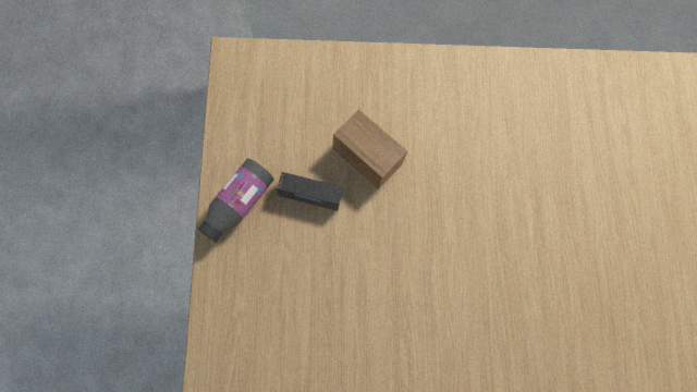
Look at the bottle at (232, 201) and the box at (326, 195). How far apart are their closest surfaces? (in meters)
0.008
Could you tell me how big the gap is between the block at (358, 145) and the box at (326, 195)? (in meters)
0.040
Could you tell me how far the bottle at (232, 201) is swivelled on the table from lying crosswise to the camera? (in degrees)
55
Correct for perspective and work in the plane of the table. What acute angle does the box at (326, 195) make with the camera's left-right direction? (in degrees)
14
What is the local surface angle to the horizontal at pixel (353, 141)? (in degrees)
1
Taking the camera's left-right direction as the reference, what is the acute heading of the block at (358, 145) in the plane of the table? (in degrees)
43
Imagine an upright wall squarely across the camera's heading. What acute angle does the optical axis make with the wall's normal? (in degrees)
73
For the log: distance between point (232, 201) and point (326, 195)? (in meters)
0.121
